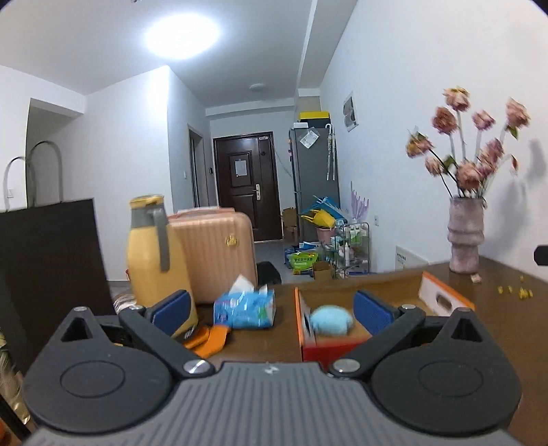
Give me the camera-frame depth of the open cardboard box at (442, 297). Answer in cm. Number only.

45.7

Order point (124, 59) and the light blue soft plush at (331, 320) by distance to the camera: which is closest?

light blue soft plush at (331, 320)

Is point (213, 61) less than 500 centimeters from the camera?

yes

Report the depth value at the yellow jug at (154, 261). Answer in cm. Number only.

47.4

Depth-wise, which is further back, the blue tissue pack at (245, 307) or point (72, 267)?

blue tissue pack at (245, 307)

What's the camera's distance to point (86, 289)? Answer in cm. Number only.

38.0

